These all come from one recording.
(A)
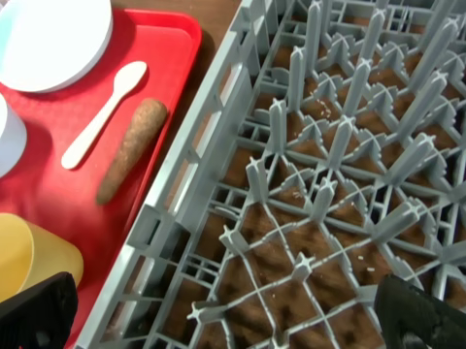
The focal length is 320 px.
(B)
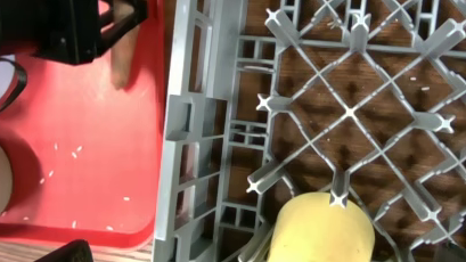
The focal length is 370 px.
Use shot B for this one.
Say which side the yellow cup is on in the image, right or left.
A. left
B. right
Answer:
B. right
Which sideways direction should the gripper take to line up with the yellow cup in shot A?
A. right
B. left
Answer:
B. left
